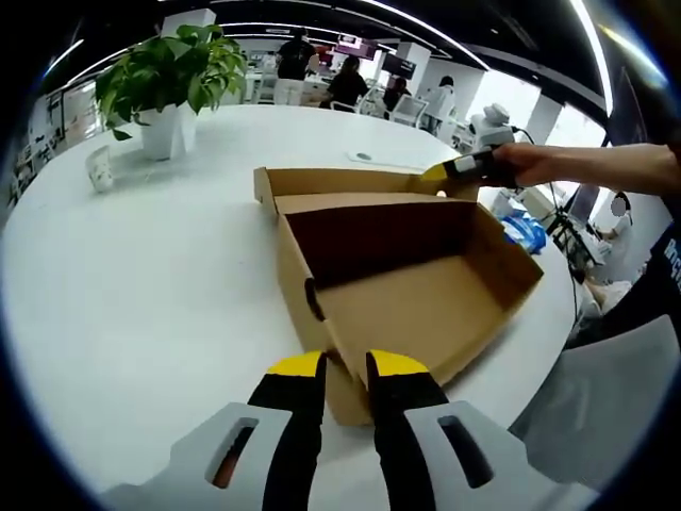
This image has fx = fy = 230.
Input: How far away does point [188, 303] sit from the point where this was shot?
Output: 0.176 meters
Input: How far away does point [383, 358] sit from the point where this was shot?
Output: 0.104 meters
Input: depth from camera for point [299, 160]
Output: 0.429 meters
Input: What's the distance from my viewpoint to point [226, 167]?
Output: 0.355 meters
